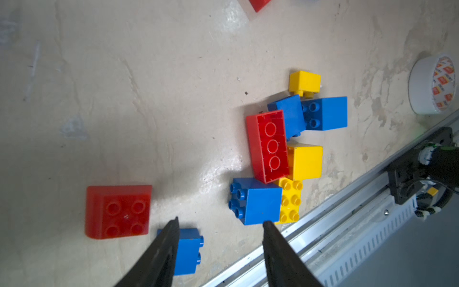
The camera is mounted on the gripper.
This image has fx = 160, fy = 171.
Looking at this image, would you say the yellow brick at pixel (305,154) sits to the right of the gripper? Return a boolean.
True
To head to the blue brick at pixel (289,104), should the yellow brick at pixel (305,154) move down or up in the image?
up
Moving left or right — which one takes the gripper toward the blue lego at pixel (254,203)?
right
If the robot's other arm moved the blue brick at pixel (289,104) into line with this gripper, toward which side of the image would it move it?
left
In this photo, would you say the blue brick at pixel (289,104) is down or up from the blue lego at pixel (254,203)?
up
